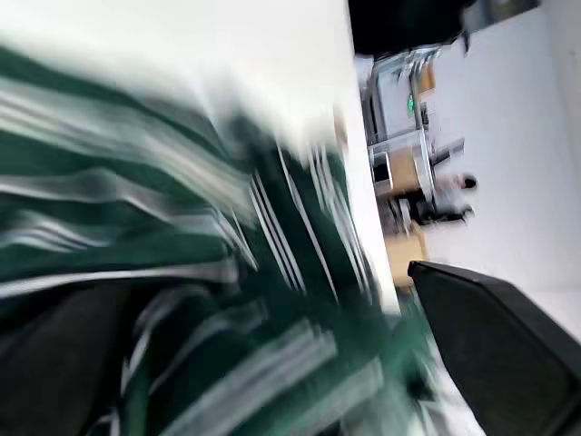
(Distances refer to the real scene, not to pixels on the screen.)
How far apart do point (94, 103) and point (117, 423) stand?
0.112 m

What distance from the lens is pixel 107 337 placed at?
71mm

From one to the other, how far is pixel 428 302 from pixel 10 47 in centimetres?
16.1

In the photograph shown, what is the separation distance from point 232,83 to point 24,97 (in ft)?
0.346

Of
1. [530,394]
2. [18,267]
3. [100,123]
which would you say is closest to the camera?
[530,394]

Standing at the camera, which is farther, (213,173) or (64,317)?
(213,173)

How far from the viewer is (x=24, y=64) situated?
91mm

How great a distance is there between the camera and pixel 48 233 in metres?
0.088

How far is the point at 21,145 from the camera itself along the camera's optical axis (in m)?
0.088

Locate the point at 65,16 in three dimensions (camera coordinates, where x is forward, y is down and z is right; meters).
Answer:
(0.102, -0.084, -0.085)

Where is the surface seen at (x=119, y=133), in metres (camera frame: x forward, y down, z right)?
(0.112, -0.042, -0.069)

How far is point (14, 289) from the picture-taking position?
2.97 inches

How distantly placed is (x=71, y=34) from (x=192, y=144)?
0.191ft

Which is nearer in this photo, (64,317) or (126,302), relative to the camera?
(64,317)

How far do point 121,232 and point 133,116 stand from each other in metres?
0.052

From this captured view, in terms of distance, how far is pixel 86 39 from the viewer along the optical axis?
107mm

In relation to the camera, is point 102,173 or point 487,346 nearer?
point 487,346

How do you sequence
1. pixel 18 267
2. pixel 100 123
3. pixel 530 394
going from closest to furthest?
1. pixel 530 394
2. pixel 18 267
3. pixel 100 123

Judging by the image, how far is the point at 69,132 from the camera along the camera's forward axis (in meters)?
0.099

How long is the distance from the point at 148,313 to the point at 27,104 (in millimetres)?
81

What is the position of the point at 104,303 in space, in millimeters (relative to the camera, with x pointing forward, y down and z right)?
(70, 17, -47)

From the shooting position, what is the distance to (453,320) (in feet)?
0.247

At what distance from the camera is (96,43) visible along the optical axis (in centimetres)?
11.0
